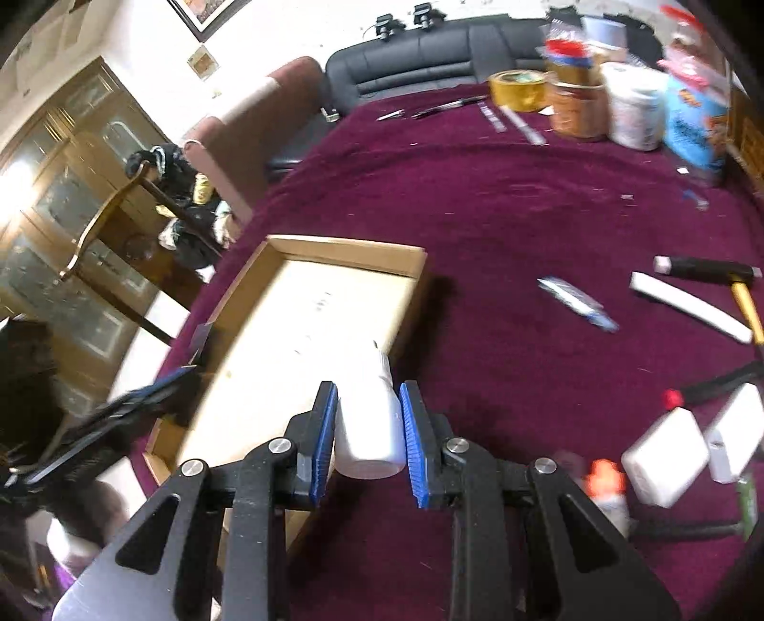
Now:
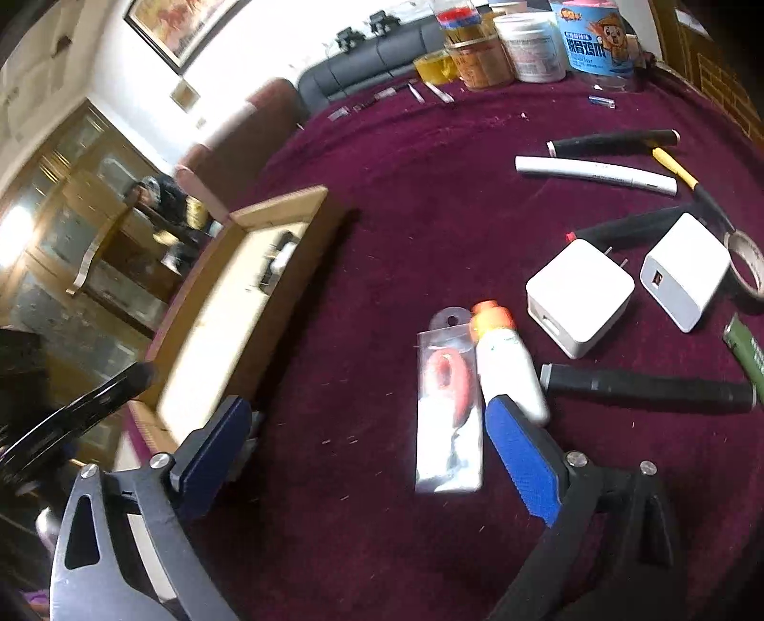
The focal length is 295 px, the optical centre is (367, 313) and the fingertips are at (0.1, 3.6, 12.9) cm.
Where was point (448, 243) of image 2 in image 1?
[564, 369]
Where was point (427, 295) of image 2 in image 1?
[544, 433]
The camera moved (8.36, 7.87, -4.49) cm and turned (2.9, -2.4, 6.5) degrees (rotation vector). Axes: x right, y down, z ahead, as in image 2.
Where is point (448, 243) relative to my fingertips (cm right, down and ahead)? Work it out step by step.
Match in image 1: (564, 369)
Lens distortion: too large to triangulate
Estimated depth ≈ 20.3 cm
Right of the camera ≈ 5.8 cm
Down from the camera ≈ -5.0 cm
Offset = (right, down, depth) − fingertips = (5.8, -5.0, 20.3) − (0.1, 3.6, 12.9) = (5.7, -8.6, 7.4) cm
If I closed now, would that point be between the fingertips? no
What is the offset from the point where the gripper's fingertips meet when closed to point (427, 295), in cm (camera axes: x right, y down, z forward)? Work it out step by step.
Match in image 1: (544, 433)
Lens distortion: too large to triangulate
Estimated depth ≈ 18.9 cm
Right of the camera = (x − centre x) × depth / focal length = (427 − 367) × 18.9 / 295 = 3.8 cm
Down from the camera = (y − centre y) × depth / focal length = (295 − 313) × 18.9 / 295 = -1.2 cm
Offset = (right, down, depth) − fingertips = (3.8, -1.2, 18.9) − (0.1, 3.6, 12.9) = (3.7, -4.8, 6.0) cm
If I closed now, would that point be between the fingertips? no
